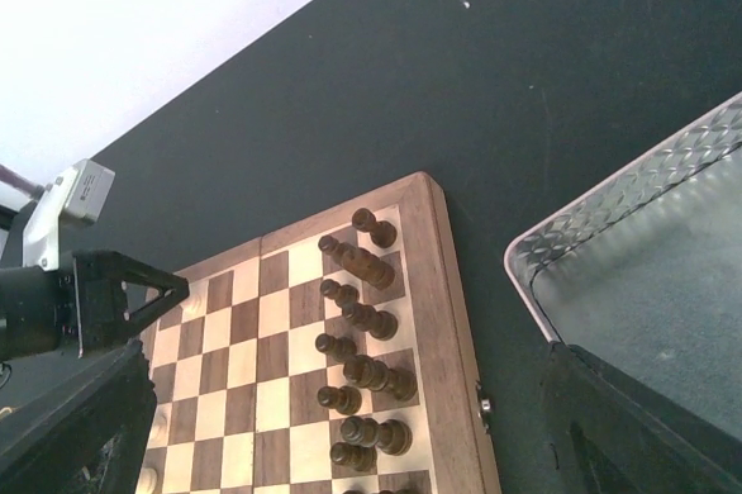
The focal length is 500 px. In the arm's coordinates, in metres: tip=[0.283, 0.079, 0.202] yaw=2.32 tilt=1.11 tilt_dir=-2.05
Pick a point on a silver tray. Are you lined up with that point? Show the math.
Silver tray: at (628, 276)
Going straight down, the gripper lands at: (575, 450)
Error right in the picture: about 0.044 m
Error up in the picture: about 0.077 m
Picture right, in the arm's axes = (cos(yaw), sin(yaw)) = (cos(2.32), sin(2.32)) = (-0.681, 0.732)
Picture up, in the arm's axes = (-sin(yaw), cos(yaw)) = (-0.732, -0.681)
Move = error right * picture right + error up * picture up = 0.044 * (-0.681, 0.732) + 0.077 * (-0.732, -0.681) = (-0.086, -0.020) m
New position = tip + move = (0.283, 0.079) + (-0.086, -0.020) = (0.197, 0.059) m
Distance to move = sqrt((-0.086)^2 + (-0.020)^2) = 0.088 m
Lined up (within 0.02 m)? 0.088 >= 0.02, so no
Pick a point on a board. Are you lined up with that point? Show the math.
Board: at (242, 435)
Going straight down, the gripper lands at: (575, 450)
Error right in the picture: about -0.197 m
Error up in the picture: about 0.016 m
Picture right, in the arm's axes = (cos(yaw), sin(yaw)) = (cos(2.32), sin(2.32)) = (-0.681, 0.732)
Picture up, in the arm's axes = (-sin(yaw), cos(yaw)) = (-0.732, -0.681)
Move = error right * picture right + error up * picture up = -0.197 * (-0.681, 0.732) + 0.016 * (-0.732, -0.681) = (0.122, -0.155) m
New position = tip + move = (0.283, 0.079) + (0.122, -0.155) = (0.405, -0.076) m
Distance to move = sqrt(0.122^2 + (-0.155)^2) = 0.197 m
Lined up (within 0.02 m)? 0.197 >= 0.02, so no
